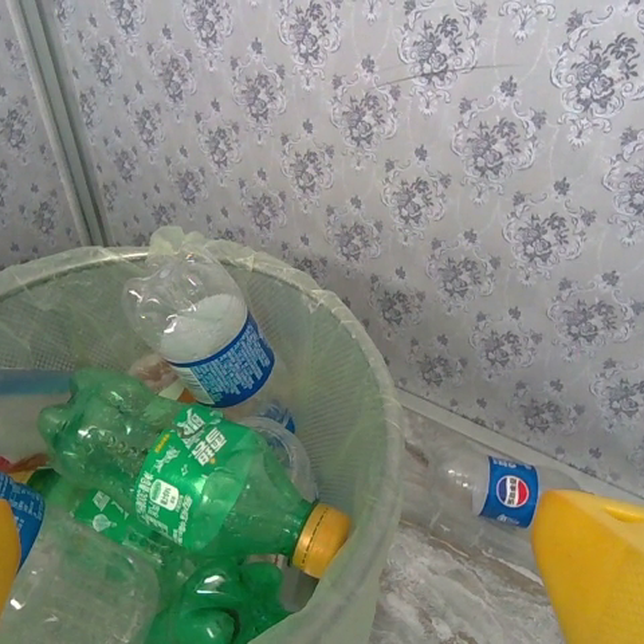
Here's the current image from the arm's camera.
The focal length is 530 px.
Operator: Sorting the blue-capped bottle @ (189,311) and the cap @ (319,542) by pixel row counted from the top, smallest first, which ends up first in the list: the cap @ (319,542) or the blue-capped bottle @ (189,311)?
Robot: The blue-capped bottle.
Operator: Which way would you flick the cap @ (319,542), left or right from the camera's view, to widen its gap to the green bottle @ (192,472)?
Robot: Right.
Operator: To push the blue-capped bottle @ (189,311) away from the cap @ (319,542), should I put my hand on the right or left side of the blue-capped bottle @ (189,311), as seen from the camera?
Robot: Right.
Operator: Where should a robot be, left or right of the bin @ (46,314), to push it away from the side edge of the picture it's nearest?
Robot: Left.
